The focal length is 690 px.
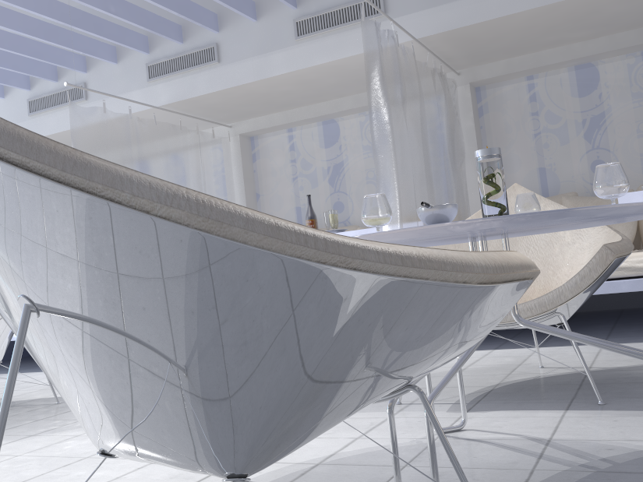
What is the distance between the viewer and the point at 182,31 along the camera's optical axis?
555 centimetres

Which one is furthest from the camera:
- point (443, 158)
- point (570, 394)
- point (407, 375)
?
point (443, 158)

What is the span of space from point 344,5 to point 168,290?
4.48 m

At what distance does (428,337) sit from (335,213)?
4064 millimetres

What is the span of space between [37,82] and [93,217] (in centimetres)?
616

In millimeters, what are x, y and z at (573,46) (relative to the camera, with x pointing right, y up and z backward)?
(1890, 1463, -5187)

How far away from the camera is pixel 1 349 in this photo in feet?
10.8

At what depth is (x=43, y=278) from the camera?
852 millimetres

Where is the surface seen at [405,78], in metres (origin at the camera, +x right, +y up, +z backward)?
(0.53, 1.02, -4.32)

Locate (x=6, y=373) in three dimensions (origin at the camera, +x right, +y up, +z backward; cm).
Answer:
(-235, -99, -515)

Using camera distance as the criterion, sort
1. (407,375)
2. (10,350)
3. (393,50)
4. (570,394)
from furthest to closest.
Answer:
(10,350) → (393,50) → (570,394) → (407,375)

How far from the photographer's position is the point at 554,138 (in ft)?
17.9

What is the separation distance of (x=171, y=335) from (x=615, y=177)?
3.15 feet

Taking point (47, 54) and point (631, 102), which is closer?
point (631, 102)

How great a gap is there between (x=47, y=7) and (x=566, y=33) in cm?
366

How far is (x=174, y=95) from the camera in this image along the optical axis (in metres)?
5.58

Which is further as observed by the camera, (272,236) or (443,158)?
(443,158)

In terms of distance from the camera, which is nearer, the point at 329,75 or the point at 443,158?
the point at 443,158

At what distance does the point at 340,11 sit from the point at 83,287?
14.6 ft

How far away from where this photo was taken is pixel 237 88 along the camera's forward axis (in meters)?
5.39

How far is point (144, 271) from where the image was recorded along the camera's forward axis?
0.78 meters

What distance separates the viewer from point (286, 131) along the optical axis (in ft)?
21.3

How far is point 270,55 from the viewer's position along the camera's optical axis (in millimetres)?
5191
